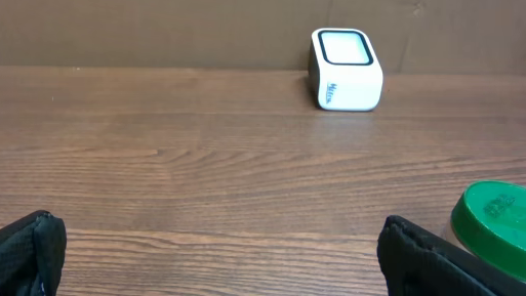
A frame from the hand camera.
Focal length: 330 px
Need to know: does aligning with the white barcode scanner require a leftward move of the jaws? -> No
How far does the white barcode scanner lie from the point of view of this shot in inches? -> About 19 inches
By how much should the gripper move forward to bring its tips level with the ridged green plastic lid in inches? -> About 4 inches
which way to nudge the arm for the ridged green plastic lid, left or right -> Right
